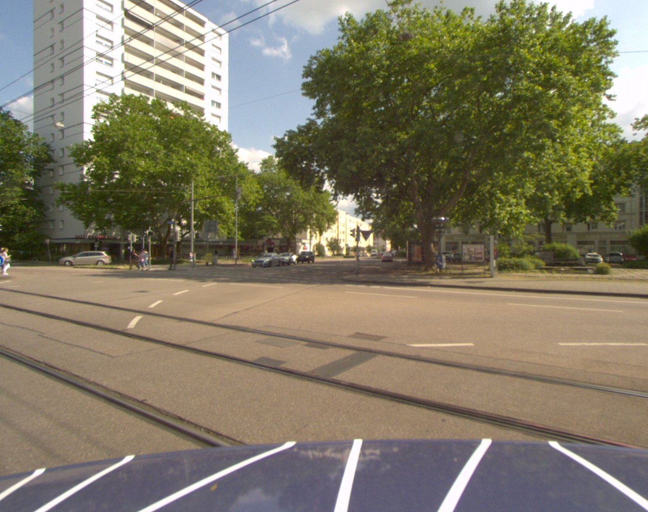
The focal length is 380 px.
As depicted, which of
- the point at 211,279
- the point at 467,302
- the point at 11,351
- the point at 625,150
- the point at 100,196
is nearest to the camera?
the point at 11,351

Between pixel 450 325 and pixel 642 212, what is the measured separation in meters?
68.5

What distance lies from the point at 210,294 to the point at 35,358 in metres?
8.40

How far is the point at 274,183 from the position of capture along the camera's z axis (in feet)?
225

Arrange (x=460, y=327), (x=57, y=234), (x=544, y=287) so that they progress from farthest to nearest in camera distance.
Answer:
(x=57, y=234) > (x=544, y=287) > (x=460, y=327)

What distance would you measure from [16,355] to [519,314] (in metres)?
10.9

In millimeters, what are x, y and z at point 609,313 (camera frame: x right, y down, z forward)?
(8456, 1693, 10481)

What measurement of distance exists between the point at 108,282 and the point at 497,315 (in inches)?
729

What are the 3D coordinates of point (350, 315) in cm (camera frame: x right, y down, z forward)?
(73, 154, 984)

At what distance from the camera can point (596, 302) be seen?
13.2 metres

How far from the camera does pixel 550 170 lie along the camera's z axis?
71.4 ft

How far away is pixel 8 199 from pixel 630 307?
6970cm

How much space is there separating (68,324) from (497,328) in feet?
31.5

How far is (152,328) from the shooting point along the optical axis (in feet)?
28.2

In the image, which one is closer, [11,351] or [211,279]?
[11,351]

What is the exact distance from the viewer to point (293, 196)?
6822 cm

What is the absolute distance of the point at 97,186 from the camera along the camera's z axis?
160 feet

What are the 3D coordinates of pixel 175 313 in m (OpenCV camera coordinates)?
(-3.84, 1.50, 10.45)

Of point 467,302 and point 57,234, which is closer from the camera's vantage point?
point 467,302

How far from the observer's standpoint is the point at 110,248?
6562 cm

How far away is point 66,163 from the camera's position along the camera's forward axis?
6148 centimetres

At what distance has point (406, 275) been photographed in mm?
28068

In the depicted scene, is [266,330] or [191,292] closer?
[266,330]
